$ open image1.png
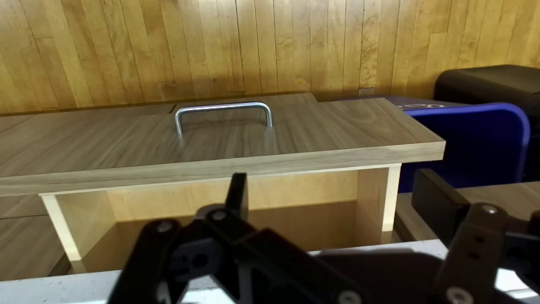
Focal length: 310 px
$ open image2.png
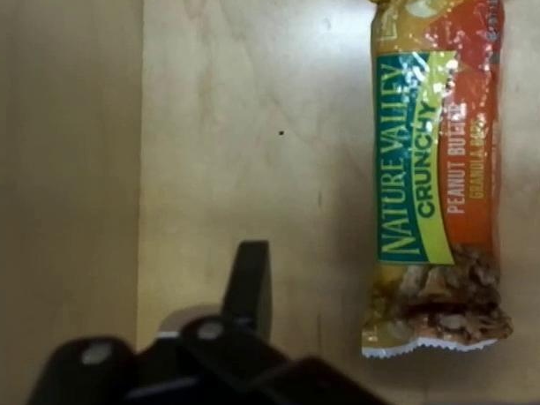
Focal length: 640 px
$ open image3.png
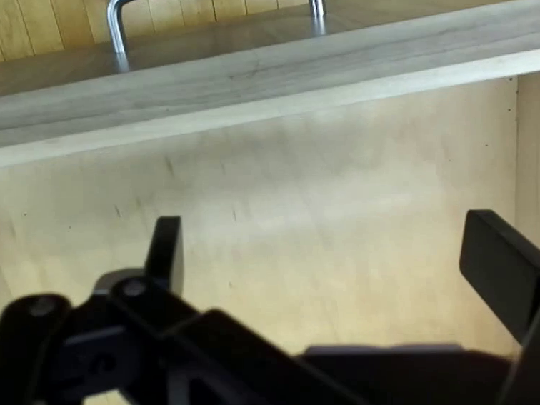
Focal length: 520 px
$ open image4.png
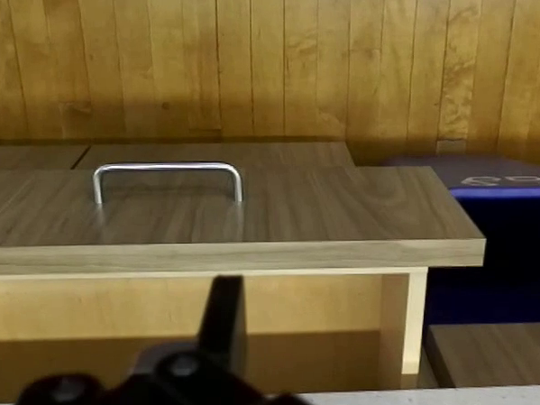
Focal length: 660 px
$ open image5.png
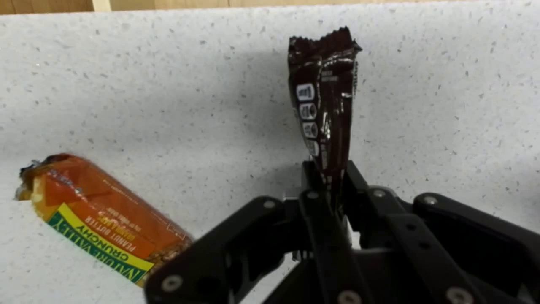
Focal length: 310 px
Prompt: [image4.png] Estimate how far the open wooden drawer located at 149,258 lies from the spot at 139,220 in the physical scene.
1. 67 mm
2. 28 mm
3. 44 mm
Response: 3.

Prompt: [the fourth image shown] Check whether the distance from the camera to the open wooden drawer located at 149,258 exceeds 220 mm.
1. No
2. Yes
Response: 2.

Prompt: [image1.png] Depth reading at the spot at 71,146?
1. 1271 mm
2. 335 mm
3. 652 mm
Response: 2.

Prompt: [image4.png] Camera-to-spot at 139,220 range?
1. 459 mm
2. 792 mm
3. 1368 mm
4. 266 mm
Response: 1.

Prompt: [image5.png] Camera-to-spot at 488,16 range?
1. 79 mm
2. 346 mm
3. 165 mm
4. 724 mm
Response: 3.

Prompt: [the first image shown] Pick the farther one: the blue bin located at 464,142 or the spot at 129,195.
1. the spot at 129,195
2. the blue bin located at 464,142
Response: 2.

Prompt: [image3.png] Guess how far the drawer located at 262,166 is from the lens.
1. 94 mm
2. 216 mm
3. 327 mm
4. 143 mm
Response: 3.

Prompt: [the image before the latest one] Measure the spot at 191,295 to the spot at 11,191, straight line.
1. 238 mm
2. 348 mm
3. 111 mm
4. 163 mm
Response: 4.

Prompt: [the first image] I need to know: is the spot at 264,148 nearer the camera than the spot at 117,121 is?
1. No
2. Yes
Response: 2.

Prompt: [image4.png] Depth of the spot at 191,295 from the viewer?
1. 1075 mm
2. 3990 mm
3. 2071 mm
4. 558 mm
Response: 4.

